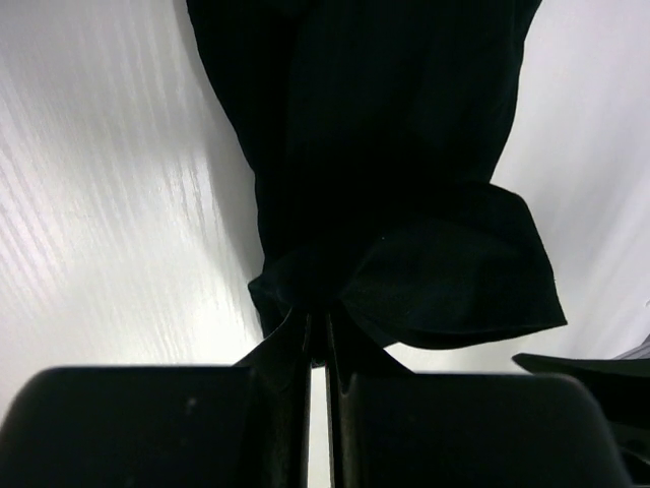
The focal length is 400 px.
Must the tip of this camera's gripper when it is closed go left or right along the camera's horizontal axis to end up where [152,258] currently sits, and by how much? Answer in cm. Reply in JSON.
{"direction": "left", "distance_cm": 8.1}

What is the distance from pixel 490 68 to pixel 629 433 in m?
0.248

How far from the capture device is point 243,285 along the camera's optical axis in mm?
226

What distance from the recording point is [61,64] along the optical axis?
135mm

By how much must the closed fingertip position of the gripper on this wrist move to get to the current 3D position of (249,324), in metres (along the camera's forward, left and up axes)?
(0.097, 0.044, -0.030)

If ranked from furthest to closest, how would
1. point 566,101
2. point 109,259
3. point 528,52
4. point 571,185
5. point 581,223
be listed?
point 581,223 > point 571,185 > point 566,101 > point 528,52 > point 109,259

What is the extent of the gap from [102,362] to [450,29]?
0.237m

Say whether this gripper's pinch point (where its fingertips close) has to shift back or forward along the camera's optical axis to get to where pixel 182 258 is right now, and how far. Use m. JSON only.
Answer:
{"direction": "forward", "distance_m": 0.050}

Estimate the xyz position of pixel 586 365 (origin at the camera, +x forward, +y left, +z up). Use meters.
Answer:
(0.300, -0.198, -0.091)

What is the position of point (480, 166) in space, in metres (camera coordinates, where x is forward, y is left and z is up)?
(0.209, -0.081, 0.042)

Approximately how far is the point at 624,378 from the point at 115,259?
1.105 ft

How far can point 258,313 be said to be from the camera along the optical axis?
0.244 meters

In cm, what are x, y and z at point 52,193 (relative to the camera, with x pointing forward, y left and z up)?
(15.7, 10.9, 2.1)

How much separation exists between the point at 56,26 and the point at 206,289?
13.1cm

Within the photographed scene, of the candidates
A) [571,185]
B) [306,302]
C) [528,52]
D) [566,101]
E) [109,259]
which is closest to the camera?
[306,302]

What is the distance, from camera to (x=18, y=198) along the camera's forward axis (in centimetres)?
15.4

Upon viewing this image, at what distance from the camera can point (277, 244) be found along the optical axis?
19.5 cm

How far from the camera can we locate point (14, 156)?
0.476ft

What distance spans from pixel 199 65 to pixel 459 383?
0.509 ft

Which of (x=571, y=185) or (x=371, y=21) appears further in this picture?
(x=571, y=185)

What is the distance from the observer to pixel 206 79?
155mm

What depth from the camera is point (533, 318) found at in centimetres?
20.4

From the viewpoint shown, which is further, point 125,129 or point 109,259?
point 109,259

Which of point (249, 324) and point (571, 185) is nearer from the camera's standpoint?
point (249, 324)

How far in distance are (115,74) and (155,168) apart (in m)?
0.039

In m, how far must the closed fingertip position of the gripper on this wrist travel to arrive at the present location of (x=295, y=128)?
0.068

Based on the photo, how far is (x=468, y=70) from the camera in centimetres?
17.3
